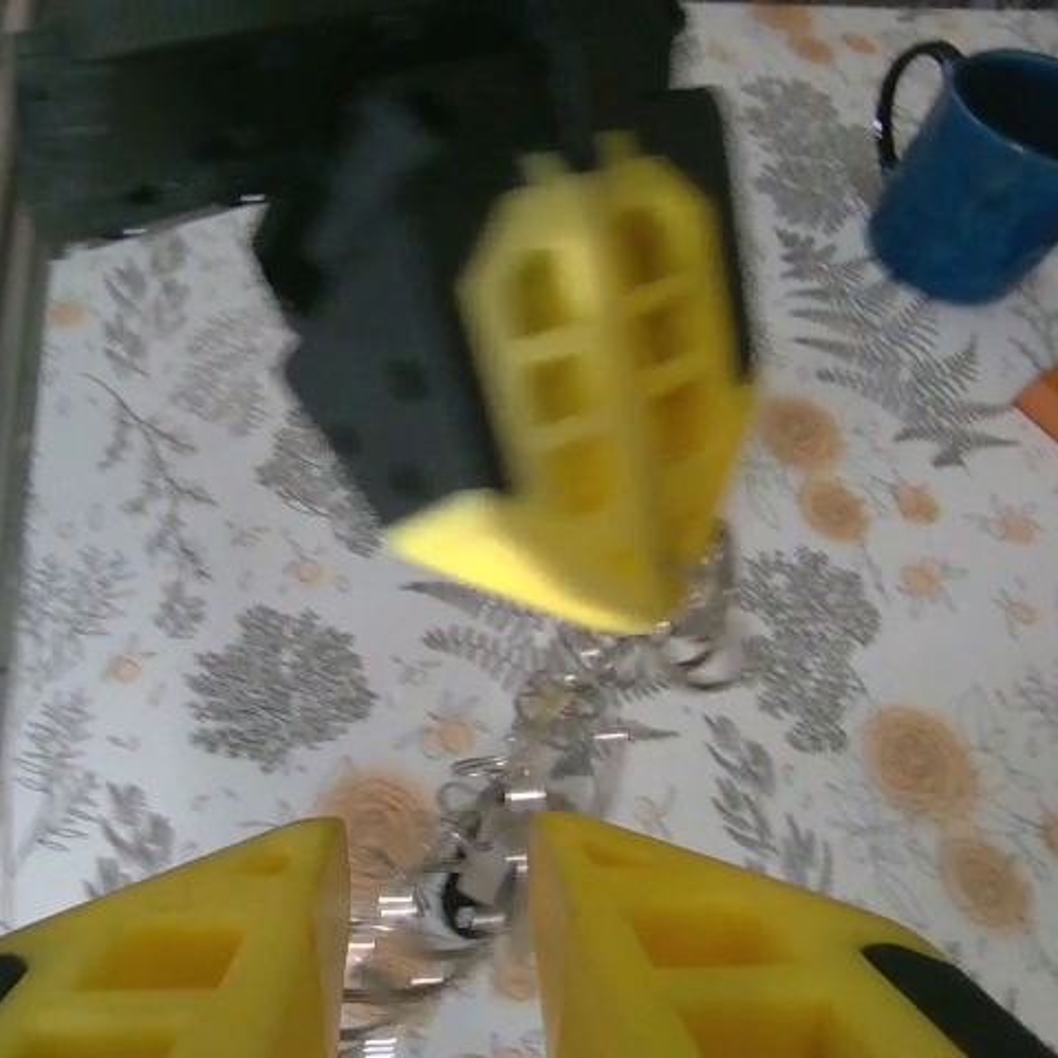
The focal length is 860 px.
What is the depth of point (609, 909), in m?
0.07
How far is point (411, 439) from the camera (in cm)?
10.9
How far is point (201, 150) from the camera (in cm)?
9.7
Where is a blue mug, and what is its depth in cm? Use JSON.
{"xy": [1019, 148], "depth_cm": 36.0}
